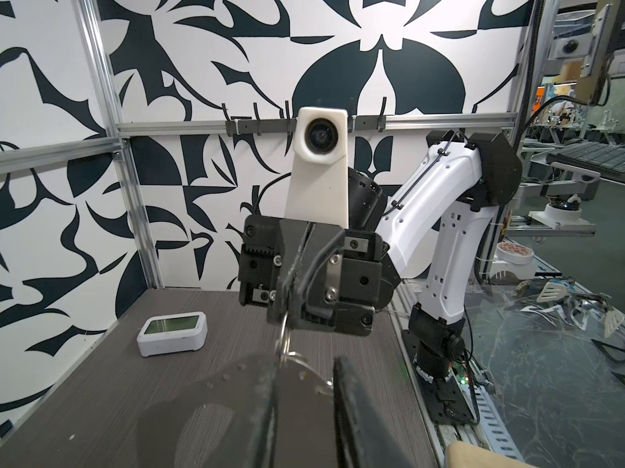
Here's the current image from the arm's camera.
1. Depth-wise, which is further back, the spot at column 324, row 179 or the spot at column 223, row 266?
spot at column 223, row 266
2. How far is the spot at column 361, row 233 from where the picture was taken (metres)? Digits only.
0.198
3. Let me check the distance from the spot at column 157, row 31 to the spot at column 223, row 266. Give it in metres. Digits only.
0.612
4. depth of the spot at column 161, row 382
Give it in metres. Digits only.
0.530
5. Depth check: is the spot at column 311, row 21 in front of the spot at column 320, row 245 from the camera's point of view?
Nope
